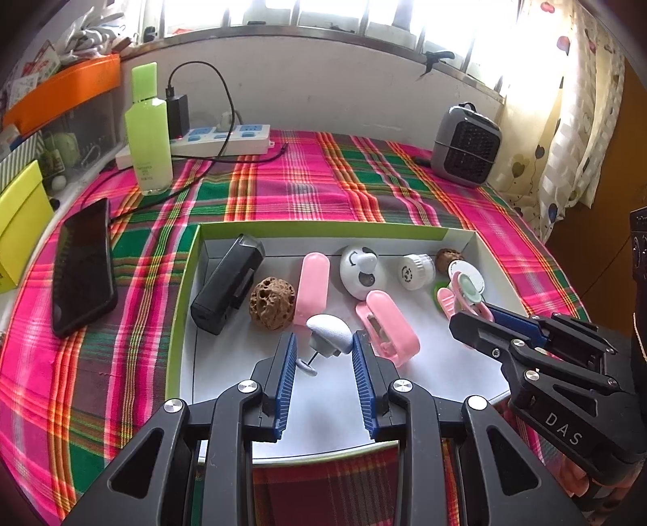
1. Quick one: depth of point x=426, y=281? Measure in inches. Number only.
7.0
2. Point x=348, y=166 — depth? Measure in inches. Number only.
12.8
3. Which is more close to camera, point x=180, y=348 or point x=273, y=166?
point x=180, y=348
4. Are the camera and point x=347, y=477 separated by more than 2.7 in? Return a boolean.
true
